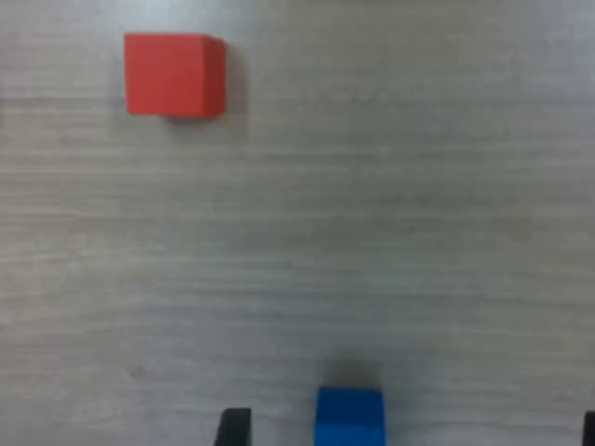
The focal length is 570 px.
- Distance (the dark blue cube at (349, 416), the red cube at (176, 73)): 132 mm
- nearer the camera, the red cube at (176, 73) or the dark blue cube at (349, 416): The red cube
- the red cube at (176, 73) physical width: 34 mm
